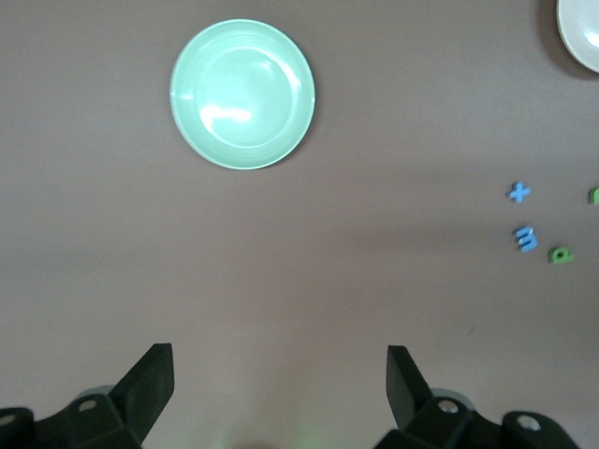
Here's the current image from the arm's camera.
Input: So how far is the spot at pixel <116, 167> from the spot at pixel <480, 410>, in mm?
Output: 741
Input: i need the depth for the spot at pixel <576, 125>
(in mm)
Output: 535
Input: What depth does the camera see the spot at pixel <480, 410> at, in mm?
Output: 645
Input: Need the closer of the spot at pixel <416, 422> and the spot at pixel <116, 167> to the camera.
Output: spot at pixel <416, 422>
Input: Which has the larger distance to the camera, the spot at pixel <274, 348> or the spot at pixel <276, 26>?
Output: spot at pixel <274, 348>
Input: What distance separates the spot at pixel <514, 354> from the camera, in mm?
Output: 621
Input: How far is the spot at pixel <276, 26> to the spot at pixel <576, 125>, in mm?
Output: 463
